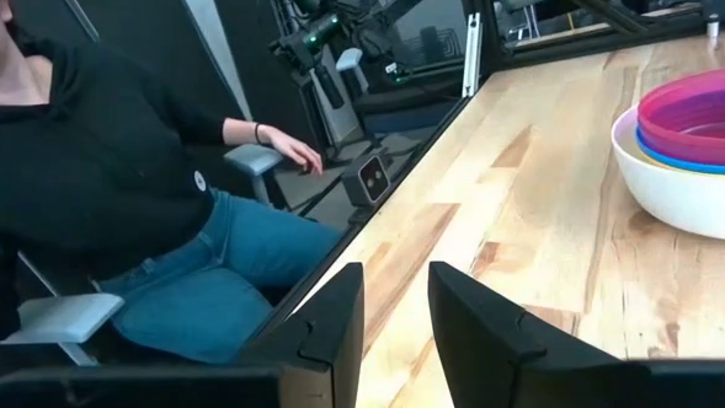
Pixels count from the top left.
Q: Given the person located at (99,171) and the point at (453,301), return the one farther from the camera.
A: the person located at (99,171)
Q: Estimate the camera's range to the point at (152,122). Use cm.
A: 86.5 centimetres
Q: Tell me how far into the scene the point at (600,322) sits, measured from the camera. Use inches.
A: 9.6 inches
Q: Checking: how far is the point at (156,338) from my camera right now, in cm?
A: 82.1 centimetres
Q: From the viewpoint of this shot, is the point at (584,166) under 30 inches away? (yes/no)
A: yes
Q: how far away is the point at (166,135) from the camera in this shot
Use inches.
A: 34.7 inches
